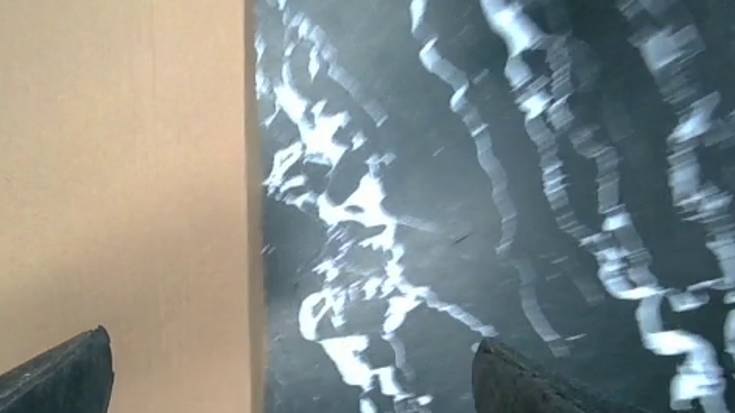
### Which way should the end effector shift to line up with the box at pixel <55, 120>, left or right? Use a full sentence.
Relative to the gripper, the box at pixel <55, 120> is on the left.

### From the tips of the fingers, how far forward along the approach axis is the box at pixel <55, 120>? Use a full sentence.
Along the tool axis, the box at pixel <55, 120> sits beyond the tool tip by 93 mm.

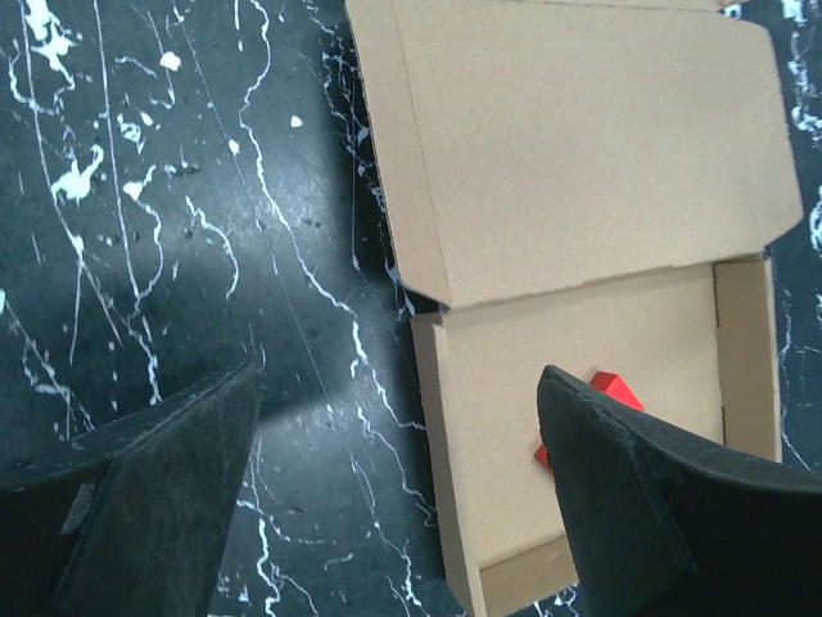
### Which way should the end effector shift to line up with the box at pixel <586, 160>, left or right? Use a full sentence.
Relative to the gripper, the box at pixel <586, 160> is on the right.

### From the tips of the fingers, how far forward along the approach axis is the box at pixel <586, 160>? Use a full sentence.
Along the tool axis, the box at pixel <586, 160> sits beyond the tool tip by 117 mm.

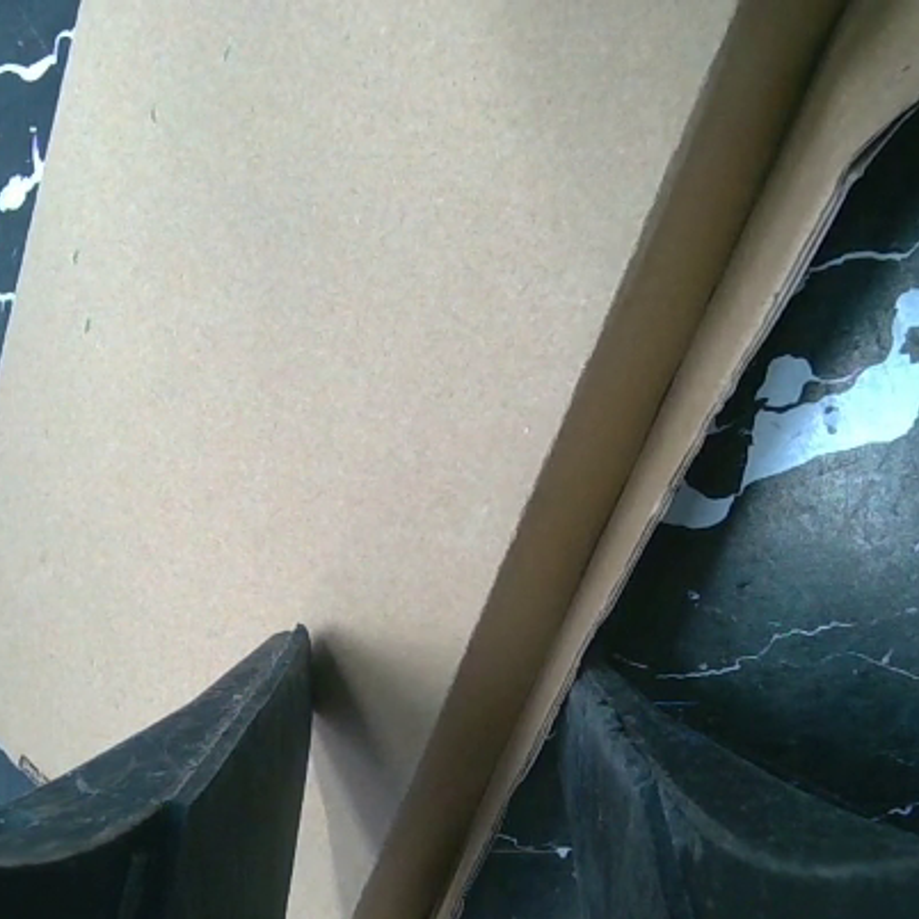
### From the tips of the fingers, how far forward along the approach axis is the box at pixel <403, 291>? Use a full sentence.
Along the tool axis, the box at pixel <403, 291> sits beyond the tool tip by 34 mm.

